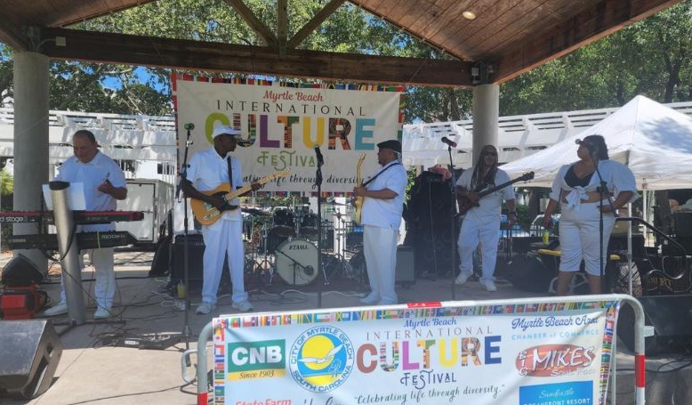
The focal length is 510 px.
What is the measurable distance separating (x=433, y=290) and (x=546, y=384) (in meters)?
3.98

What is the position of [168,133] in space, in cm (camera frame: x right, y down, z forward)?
(-508, -196, 1462)

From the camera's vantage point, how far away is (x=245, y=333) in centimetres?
226

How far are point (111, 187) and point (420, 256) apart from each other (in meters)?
4.51

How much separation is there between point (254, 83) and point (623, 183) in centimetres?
473

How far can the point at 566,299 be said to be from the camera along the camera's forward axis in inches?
102

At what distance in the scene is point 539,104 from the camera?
73.3 feet

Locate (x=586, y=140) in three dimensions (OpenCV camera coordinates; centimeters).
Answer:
(241, -62, 509)

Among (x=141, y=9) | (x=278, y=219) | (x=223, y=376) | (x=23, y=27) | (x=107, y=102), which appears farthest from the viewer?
(x=107, y=102)

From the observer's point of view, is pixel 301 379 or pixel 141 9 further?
pixel 141 9

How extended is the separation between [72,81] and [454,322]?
19.2 m

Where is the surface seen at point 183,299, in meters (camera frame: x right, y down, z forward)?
(-1.96, 1.17, 6.14)

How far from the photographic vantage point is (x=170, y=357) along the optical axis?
3.99 meters

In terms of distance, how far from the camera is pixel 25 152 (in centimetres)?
663

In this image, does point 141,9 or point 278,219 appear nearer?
point 278,219

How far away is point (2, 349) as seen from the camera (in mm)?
3125

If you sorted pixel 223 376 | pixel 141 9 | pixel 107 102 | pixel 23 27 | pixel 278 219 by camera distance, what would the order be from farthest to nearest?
1. pixel 107 102
2. pixel 141 9
3. pixel 278 219
4. pixel 23 27
5. pixel 223 376

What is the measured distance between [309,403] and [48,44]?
20.8 feet

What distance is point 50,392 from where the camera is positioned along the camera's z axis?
10.8 ft

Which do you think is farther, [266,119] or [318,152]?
[266,119]

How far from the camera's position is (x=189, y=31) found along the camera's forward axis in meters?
15.0

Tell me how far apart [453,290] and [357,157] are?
2.73 metres

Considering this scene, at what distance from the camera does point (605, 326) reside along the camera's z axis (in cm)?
271
